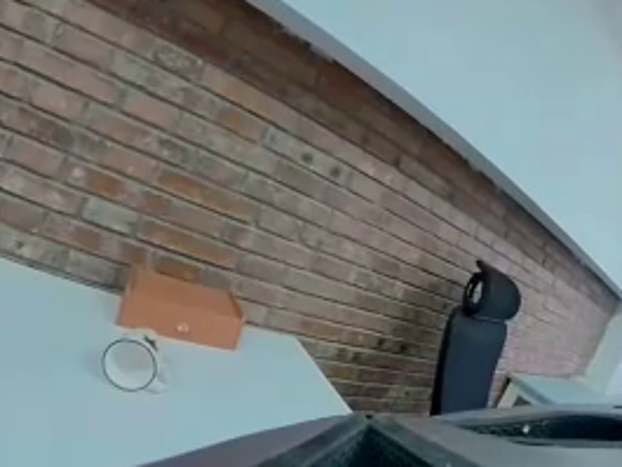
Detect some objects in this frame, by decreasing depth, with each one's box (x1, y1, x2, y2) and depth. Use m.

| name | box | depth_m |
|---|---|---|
| black office chair | [430, 260, 521, 415] | 0.975 |
| brown cardboard box | [117, 268, 244, 350] | 0.585 |

